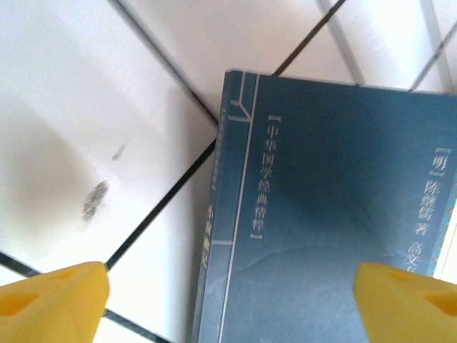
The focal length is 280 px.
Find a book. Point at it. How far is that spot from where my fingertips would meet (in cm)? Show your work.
Where the fingertips would meet: at (231, 276), depth ≈ 9.4 cm
Book: at (333, 179), depth ≈ 10.7 cm
Ahead = object depth - fingertip depth = 10.7 - 9.4 = 1.3 cm
Right of the fingertips ≈ 3.9 cm
Down from the fingertips ≈ -3.2 cm
Total distance = √(ahead² + right² + down²) = √(1.3² + 3.9² + (-3.2)²) = 5.2 cm
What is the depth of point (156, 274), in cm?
13.7
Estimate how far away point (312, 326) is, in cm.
11.8
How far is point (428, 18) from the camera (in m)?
0.23
